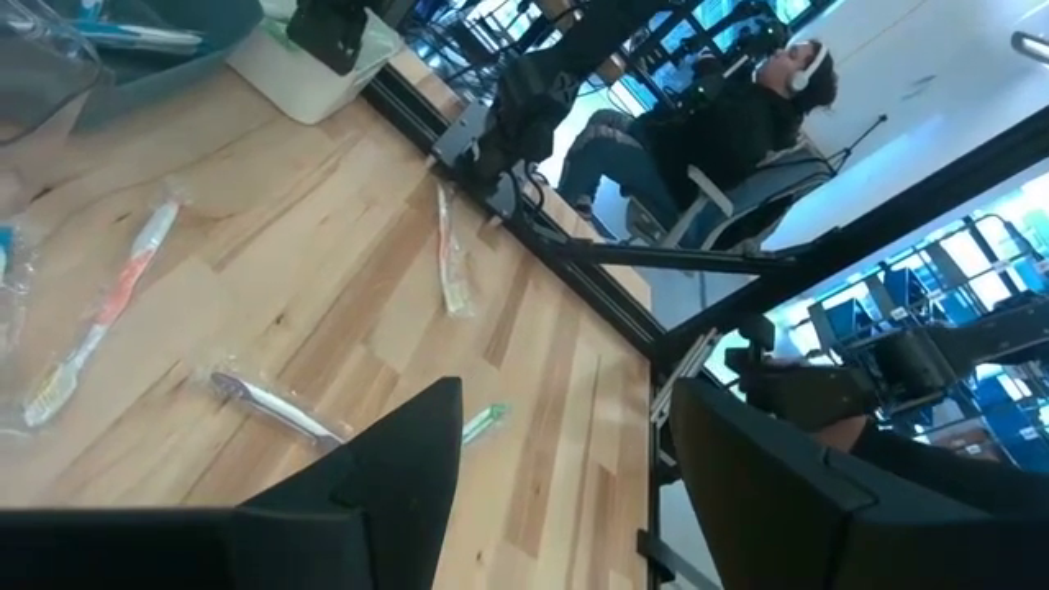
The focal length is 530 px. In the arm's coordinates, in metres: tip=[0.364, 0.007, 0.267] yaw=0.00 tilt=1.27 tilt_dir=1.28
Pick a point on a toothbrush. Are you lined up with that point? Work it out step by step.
Toothbrush: pixel (56, 390)
Going straight down, the gripper lands: below the image
Gap right in the image ≈ -0.106 m
Gap up in the image ≈ 0.102 m
Image right, in the arm's axes = (cos(yaw), sin(yaw)) = (cos(0.00), sin(0.00)) = (1.000, 0.000)
Image up, in the arm's axes = (-sin(yaw), cos(yaw)) = (0.000, 1.000)
Move = gap right * image right + gap up * image up = -0.106 * (1.000, 0.000) + 0.102 * (0.000, 1.000) = (-0.106, 0.102) m
New position = tip + move = (0.364, 0.007) + (-0.106, 0.102) = (0.258, 0.109) m
Length of the move = sqrt((-0.106)^2 + 0.102^2) = 0.147 m
Lined up (within 0.02 m)? 0.147 >= 0.02, so no
